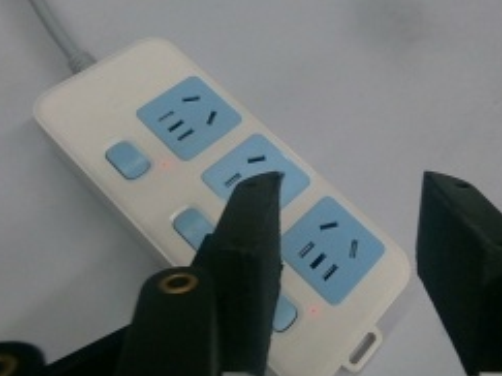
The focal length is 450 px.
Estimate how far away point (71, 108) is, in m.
0.189
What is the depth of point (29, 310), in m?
0.178
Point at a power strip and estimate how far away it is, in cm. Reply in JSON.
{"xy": [160, 137], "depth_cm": 19.0}
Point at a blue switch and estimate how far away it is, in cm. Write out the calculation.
Location: (124, 155)
Endpoints: (115, 145), (142, 175)
Apparent span = sqrt((142 - 115)^2 + (175 - 145)^2) = 40 px
Real span: about 1.7 cm
Depth = focal length * real span / apparent span = 450 * 1.7 / 40 = 19.1 cm
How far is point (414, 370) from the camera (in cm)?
19.2
